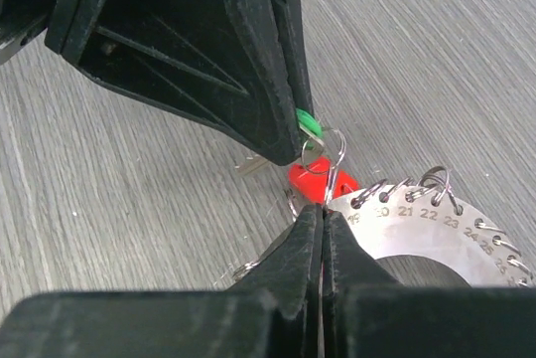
<question>After a left-right flip of the picture, where would the silvery numbered disc sit relative to the red plastic tag at x=309, y=182: right or left?</question>
<answer>left</answer>
<question>Which side of the red plastic tag at x=309, y=182 needs a block so the silvery numbered disc can't slide sideways into it, right or left, from the camera's view?</question>
<answer>right</answer>
